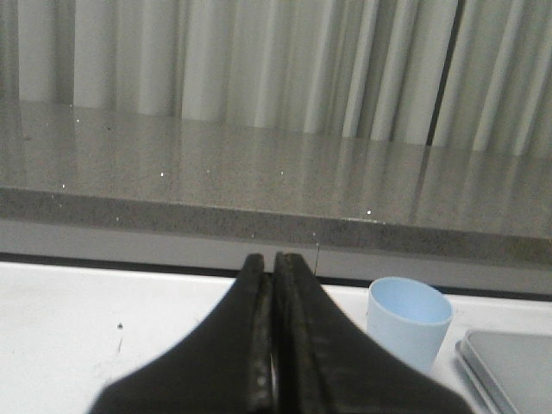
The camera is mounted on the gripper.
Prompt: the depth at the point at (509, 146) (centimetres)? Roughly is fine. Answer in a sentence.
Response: In camera coordinates, the point at (509, 146) has a depth of 120 cm.

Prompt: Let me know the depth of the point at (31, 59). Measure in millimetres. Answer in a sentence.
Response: In camera coordinates, the point at (31, 59) has a depth of 966 mm.

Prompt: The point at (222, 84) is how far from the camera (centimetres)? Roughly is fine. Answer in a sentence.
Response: The range from the camera to the point at (222, 84) is 111 cm.

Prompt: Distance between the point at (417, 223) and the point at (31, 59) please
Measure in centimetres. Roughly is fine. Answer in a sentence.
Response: The vector from the point at (417, 223) to the point at (31, 59) has a length of 91 cm.

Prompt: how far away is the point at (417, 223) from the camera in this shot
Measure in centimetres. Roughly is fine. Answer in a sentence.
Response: The point at (417, 223) is at a depth of 55 cm.

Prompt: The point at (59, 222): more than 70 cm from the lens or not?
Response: Nope

